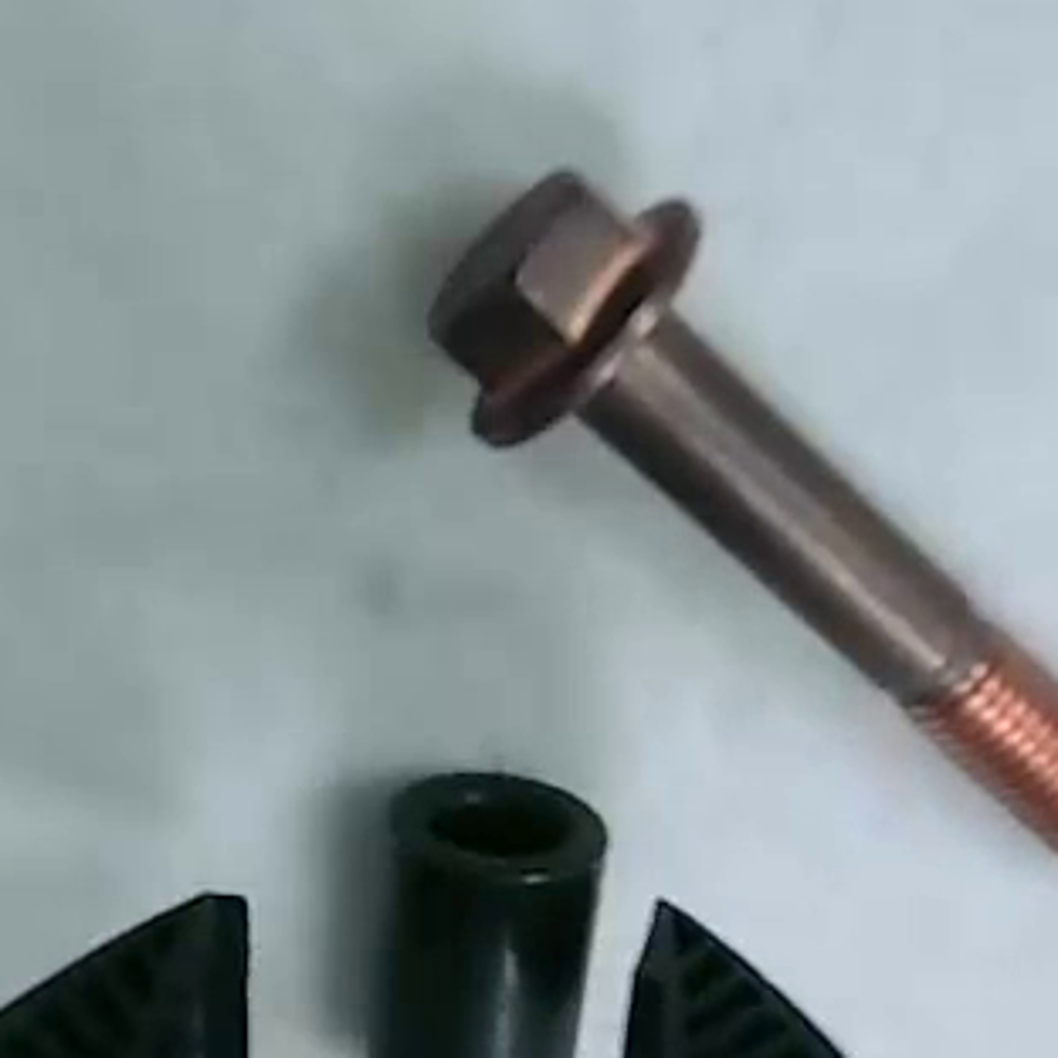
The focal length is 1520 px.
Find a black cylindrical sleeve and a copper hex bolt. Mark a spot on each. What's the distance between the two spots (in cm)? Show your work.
Black cylindrical sleeve: pixel (476, 988), depth ~ 12.1 cm
Copper hex bolt: pixel (795, 564), depth ~ 11.1 cm
Difference across the image ~ 4.0 cm
Depth difference = 12.1 - 11.1 = 1.0 cm
Total distance = sqrt(difference across the image**2 + depth difference**2) = sqrt(4.0**2 + 1.0**2) = 4.1 cm
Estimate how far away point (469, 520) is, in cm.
11.9
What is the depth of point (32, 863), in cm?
13.2
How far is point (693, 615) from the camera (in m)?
0.12
